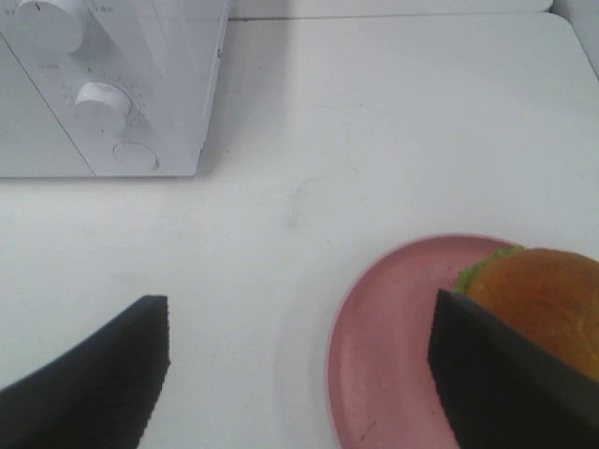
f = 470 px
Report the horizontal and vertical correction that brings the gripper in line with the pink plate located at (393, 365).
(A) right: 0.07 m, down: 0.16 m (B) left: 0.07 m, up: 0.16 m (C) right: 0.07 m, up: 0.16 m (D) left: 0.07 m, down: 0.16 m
(A)
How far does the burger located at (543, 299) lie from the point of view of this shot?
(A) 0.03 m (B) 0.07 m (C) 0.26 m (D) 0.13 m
(C)
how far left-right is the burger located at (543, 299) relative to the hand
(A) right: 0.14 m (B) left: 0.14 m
(A)
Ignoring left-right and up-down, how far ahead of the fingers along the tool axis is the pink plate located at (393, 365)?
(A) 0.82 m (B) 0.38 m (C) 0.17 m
(C)
